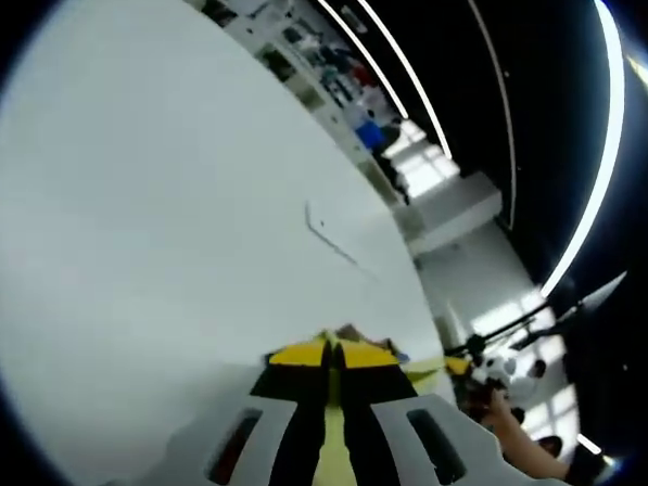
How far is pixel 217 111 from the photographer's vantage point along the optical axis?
237 millimetres

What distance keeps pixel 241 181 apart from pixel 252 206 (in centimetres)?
3.0

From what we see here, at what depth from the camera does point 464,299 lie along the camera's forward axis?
3873mm

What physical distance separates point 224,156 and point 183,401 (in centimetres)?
21.8

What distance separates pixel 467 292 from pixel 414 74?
4584 millimetres

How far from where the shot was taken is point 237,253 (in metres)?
0.172

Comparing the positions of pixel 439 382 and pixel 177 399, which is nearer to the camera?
pixel 177 399

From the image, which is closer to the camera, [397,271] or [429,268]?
[397,271]

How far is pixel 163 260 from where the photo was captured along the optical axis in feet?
0.374

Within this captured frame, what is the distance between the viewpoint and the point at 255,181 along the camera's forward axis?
0.242 meters

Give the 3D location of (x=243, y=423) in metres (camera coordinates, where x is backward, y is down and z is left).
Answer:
(-0.050, 0.054, 0.025)

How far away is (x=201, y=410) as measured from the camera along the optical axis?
0.085 m

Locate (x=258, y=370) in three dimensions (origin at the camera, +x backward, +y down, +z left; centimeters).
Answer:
(-13.3, 8.5, 4.4)

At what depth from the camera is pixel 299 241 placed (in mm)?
259

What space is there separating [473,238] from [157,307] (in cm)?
537.5

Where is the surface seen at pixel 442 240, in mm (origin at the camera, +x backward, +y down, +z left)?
(-4007, -55, -2260)

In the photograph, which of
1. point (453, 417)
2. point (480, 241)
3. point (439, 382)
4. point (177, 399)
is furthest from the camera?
point (480, 241)

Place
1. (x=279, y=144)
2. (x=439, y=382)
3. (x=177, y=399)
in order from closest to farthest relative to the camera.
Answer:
(x=177, y=399), (x=279, y=144), (x=439, y=382)

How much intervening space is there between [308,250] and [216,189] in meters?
0.129

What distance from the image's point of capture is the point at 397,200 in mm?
2625

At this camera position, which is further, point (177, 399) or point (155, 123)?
point (155, 123)

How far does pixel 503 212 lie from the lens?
3732 mm

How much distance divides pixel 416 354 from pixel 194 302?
1.489ft
